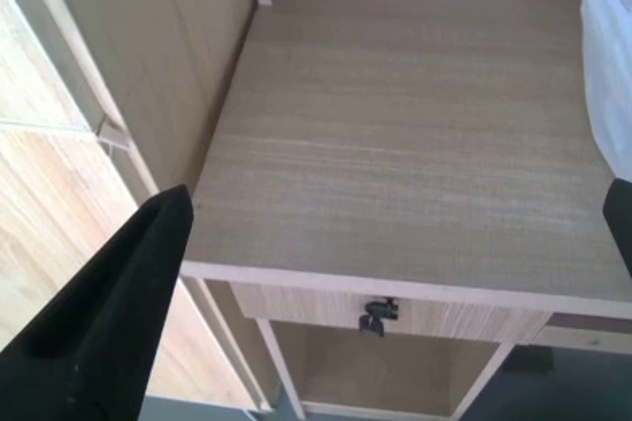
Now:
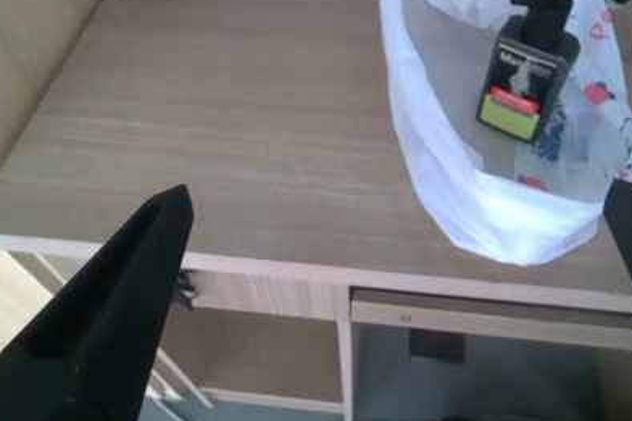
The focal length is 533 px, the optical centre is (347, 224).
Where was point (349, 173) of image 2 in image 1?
[560, 197]
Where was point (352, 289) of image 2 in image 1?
[554, 315]
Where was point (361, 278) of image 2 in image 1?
[597, 309]
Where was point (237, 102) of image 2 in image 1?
[424, 121]
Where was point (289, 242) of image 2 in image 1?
[519, 272]
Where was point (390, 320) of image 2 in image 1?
[575, 344]
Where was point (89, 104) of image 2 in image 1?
[271, 123]
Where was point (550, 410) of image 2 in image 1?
out of view
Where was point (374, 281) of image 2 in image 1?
[610, 312]
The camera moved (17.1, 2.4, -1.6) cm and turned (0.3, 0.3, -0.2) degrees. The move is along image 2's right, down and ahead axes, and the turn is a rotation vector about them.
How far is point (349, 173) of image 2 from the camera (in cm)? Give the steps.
In image 1: (560, 197)
Lens distortion: small
Without the rotation = (560, 197) rotated by (-0.3, -0.3, 0.2) degrees = (557, 201)
Disparity in x = 557 - 349 = 208 px
Pixels from centre = 557 - 347 = 210 px
Depth = (focal length * move right - pixels from centre * move ahead) / disparity = (533 * 17.1 - 210 * (-1.6)) / 208 = (9114.3 - (-336)) / 208 = 9450.3 / 208 = 45.4 cm
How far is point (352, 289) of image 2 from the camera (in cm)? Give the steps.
In image 1: (554, 315)
Lens distortion: small
Without the rotation = (554, 315) rotated by (-0.3, -0.3, 0.2) degrees = (551, 318)
Disparity in x = 551 - 352 = 199 px
Pixels from centre = 551 - 347 = 204 px
Depth = (focal length * move right - pixels from centre * move ahead) / disparity = (533 * 17.1 - 204 * (-1.6)) / 199 = (9114.3 - (-326.4)) / 199 = 9440.7 / 199 = 47.4 cm
